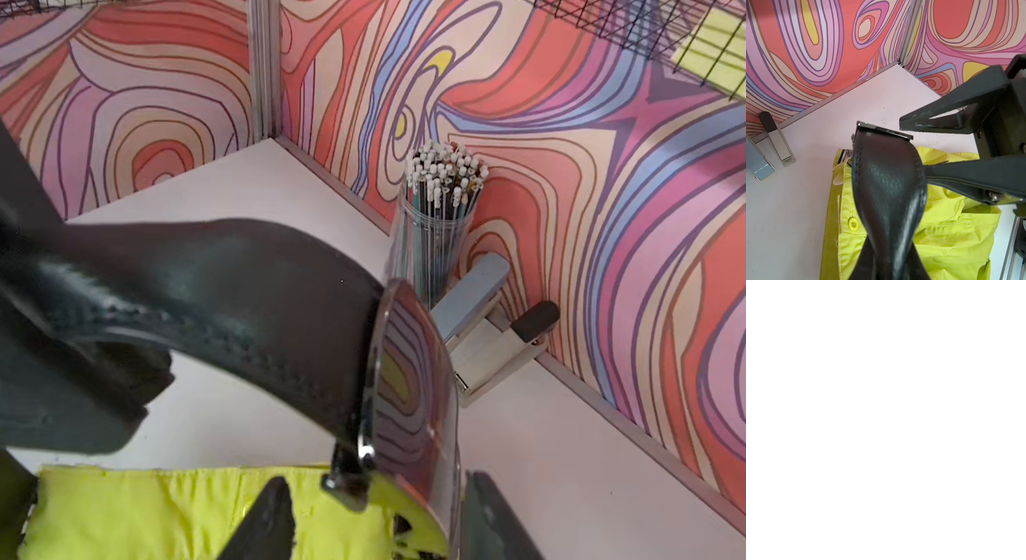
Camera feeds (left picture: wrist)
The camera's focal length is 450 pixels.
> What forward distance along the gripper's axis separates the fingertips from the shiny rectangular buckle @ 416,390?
1.4 cm
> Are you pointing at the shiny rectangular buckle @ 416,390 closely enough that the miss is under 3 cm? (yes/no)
yes
